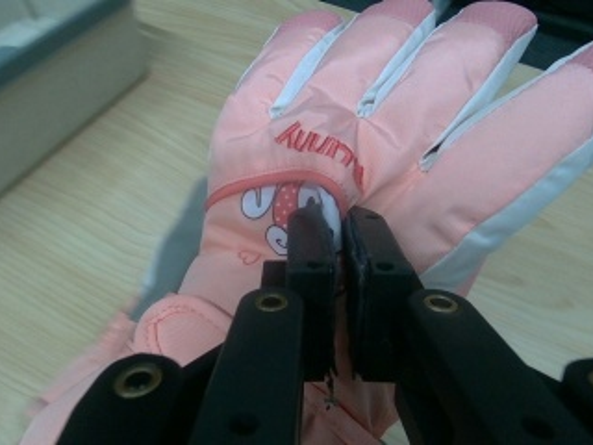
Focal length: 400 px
direct distance the pink glove located at 382,139–the surface at 393,292 (metres) = 0.061
direct distance the surface at 315,329–the surface at 160,43 (metres) = 0.419
direct distance the surface at 410,106–the surface at 354,165 (metres) = 0.025
direct distance the surface at 399,267–the surface at 19,93 (metres) = 0.305
depth to the pink glove located at 382,139 (metres) = 0.124
the surface at 393,292 distance to camera (metres) = 0.078
the surface at 160,43 or the surface at 399,267 nearer camera = surface at 399,267
nearer the camera, the surface at 315,329 or the surface at 19,93 = surface at 315,329
